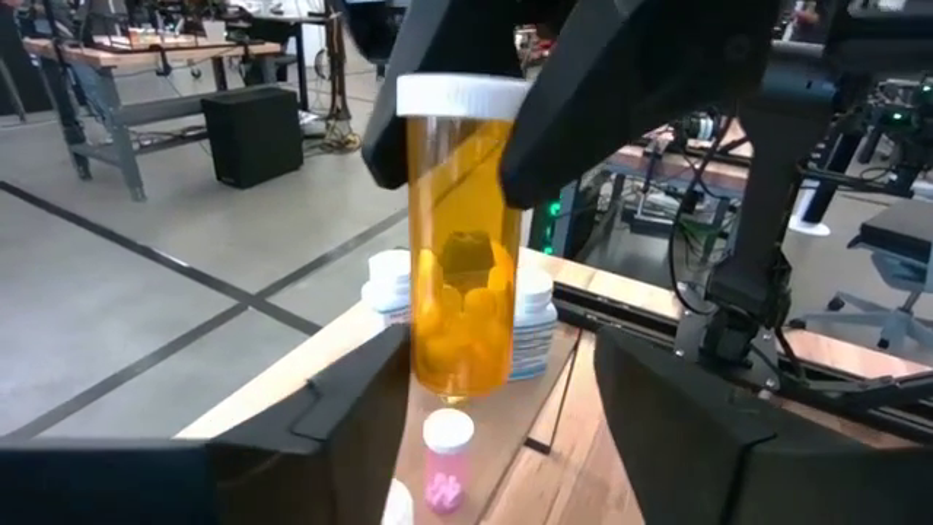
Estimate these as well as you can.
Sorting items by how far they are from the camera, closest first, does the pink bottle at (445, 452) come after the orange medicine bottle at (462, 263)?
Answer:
Yes
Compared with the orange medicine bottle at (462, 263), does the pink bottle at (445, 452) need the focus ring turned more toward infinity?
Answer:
Yes
